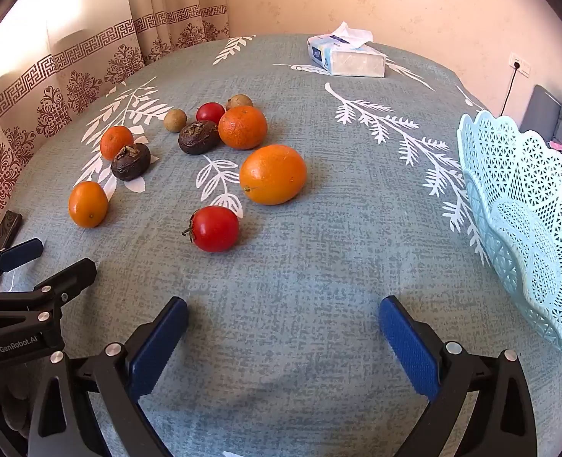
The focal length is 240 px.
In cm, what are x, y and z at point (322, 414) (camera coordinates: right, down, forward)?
(1.7, 7.7, 7.4)

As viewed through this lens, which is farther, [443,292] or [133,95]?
[133,95]

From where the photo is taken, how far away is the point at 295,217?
141mm

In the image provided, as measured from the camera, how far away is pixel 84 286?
0.109m

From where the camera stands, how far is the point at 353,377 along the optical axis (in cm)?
8.4

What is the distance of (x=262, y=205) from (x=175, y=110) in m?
0.160

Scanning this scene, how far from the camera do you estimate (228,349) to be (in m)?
0.095

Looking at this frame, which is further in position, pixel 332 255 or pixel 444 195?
pixel 444 195

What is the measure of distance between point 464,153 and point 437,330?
10.2cm

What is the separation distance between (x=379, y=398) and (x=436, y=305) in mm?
58

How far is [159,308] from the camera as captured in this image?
109mm

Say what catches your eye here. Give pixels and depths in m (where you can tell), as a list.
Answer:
- red tomato (213, 229): 0.118 m
- tablecloth (284, 250): 0.128 m
- tissue box (347, 58): 0.263 m
- basket (520, 196)
- large orange (273, 174): 0.131 m

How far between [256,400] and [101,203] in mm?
169

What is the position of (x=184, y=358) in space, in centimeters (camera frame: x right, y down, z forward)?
(-4.5, 6.1, 9.2)

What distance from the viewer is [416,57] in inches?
14.20

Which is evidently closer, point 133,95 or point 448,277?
point 448,277

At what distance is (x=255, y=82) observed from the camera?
276 millimetres

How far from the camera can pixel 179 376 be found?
8.6 centimetres
